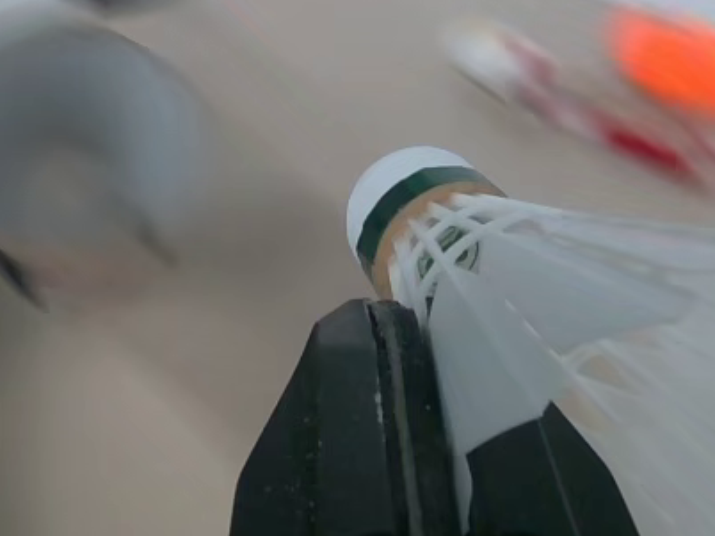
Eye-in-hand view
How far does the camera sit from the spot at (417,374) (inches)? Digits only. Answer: 2.8
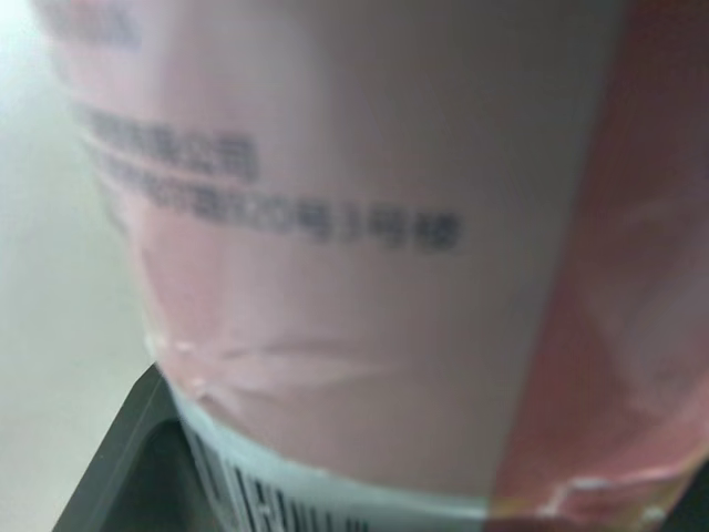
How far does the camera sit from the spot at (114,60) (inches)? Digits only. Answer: 3.4
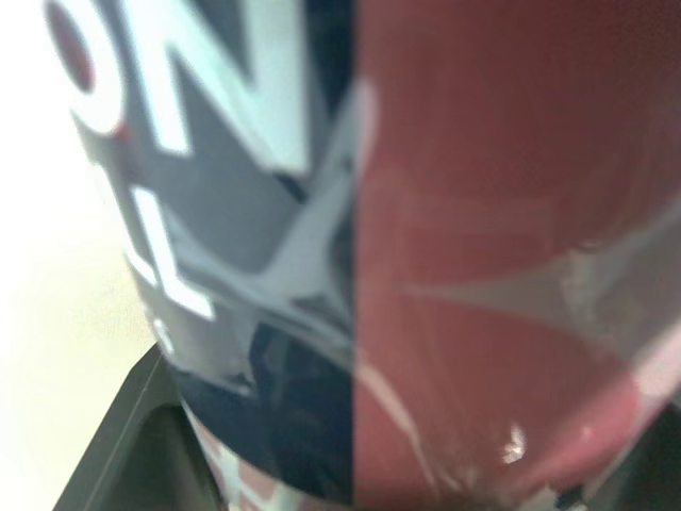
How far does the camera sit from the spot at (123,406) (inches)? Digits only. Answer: 2.5
